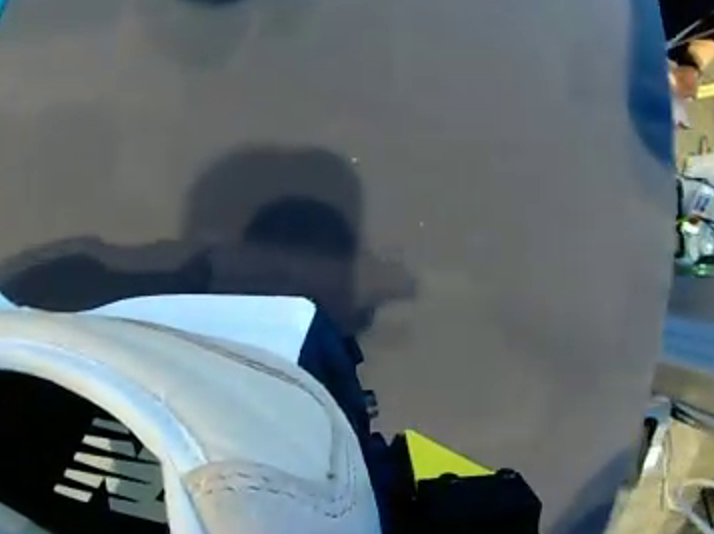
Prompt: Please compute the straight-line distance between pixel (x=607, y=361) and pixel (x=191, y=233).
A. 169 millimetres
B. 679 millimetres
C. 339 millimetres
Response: C. 339 millimetres

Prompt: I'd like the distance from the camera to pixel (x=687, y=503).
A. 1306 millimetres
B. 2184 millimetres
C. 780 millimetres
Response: A. 1306 millimetres

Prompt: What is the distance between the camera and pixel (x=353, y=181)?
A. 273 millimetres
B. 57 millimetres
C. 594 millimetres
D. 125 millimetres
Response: A. 273 millimetres

